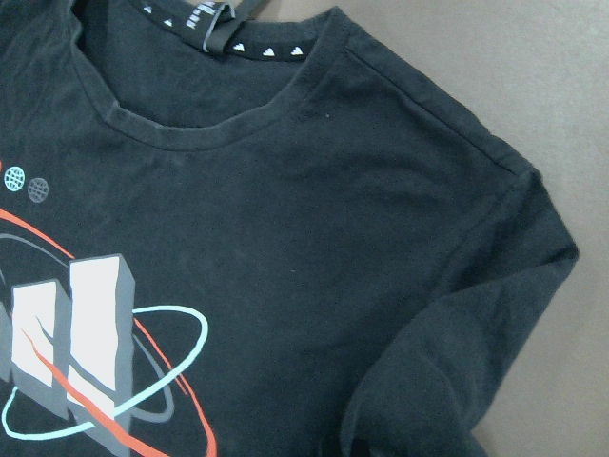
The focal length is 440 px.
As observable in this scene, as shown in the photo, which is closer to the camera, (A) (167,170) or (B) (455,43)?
(B) (455,43)

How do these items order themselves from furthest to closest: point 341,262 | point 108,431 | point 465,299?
point 108,431
point 341,262
point 465,299

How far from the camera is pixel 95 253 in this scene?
296mm

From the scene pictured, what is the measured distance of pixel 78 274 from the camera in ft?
0.98

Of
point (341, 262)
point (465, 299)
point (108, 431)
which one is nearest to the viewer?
point (465, 299)

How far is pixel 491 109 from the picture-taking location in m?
0.25

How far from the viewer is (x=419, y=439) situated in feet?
0.64

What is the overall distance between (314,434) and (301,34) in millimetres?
237

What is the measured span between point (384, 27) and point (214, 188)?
0.14m

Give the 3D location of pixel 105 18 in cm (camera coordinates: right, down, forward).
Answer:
(-14.3, -14.9, 31.3)

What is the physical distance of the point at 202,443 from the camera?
26.4 centimetres

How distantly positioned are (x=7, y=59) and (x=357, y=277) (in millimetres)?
308

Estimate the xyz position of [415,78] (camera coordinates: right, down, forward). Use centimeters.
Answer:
(6.4, -8.7, 25.6)

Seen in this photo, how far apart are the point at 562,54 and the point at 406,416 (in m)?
0.21

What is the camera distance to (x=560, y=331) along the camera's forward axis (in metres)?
0.23

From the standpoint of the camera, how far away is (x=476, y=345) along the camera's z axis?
215mm

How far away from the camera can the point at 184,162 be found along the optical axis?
0.29 meters

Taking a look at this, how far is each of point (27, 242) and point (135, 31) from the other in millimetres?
166

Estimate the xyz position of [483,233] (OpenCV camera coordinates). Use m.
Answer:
(0.096, 0.004, 0.237)

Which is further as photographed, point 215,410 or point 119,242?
point 119,242

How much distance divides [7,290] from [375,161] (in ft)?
0.89

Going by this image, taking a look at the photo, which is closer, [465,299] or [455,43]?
[465,299]

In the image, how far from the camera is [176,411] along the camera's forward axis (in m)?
0.27
